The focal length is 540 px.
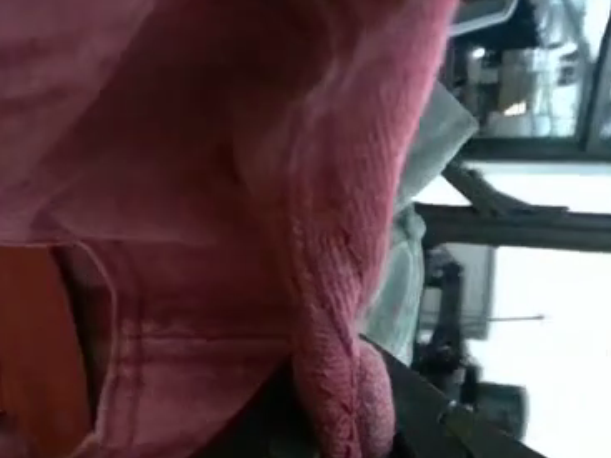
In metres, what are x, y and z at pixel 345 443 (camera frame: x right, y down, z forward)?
(0.005, 0.028, 0.070)

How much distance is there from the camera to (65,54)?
11.1 cm

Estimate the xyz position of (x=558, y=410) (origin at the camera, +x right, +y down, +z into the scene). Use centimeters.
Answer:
(129.4, 93.4, 280.0)

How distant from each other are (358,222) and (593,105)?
11.512 ft

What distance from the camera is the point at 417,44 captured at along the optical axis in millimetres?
88

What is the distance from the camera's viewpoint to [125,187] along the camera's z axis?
4.93 inches

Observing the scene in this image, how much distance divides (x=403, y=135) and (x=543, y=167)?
340.7 centimetres

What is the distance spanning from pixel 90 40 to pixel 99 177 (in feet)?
0.101

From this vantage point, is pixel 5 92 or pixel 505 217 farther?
pixel 505 217

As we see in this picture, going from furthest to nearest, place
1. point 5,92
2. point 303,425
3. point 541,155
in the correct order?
1. point 541,155
2. point 5,92
3. point 303,425

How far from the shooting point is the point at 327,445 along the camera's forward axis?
0.225 ft

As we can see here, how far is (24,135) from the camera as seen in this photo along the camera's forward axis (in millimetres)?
117

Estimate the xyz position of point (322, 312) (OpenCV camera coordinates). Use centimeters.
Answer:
(0.2, 1.3, 8.2)

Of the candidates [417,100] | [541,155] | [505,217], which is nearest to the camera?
[417,100]

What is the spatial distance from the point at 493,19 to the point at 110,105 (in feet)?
1.036

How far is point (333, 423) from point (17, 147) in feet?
0.310

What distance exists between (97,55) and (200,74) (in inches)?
0.87

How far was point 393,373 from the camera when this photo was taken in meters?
0.084

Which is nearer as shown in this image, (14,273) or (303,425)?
(303,425)

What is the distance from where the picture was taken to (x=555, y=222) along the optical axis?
22.71 inches

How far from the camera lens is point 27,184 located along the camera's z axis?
0.402 ft

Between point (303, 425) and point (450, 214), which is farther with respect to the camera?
point (450, 214)

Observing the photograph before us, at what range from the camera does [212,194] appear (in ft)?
0.397
